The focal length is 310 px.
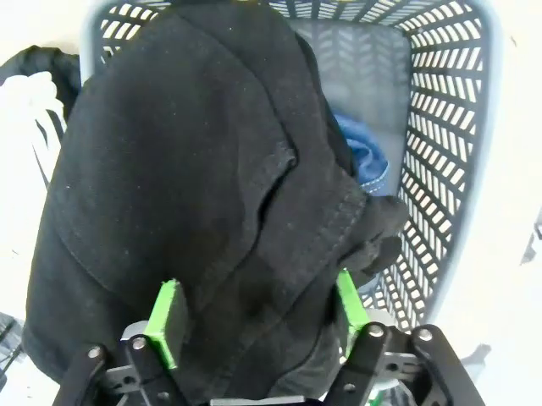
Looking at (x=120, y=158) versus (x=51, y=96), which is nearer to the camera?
(x=120, y=158)

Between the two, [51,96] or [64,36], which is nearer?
[51,96]

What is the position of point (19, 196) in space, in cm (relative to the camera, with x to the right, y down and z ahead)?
(-27.9, -1.5, 26.0)

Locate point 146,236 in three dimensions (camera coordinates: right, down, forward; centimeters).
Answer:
(-5.3, 1.1, 12.2)

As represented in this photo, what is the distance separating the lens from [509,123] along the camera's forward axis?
0.233 m

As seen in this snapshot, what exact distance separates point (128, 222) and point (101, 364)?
60 millimetres

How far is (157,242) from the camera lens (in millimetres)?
123

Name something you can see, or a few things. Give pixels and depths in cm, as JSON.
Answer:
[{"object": "crumpled black soft garment", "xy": [187, 169], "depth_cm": 12.5}]

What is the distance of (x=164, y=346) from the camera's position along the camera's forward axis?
9.2 cm

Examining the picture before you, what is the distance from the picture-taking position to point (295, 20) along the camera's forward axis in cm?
21.8

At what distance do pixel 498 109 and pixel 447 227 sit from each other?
8.3 cm

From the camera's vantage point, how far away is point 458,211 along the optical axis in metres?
0.162

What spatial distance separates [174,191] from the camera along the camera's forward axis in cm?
12.4

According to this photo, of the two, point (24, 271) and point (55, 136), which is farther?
point (24, 271)

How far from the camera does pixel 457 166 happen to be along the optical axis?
0.538 ft

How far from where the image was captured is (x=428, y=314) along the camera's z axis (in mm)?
193

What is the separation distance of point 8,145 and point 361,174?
1.062 feet

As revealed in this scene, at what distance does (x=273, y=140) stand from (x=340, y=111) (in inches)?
6.15
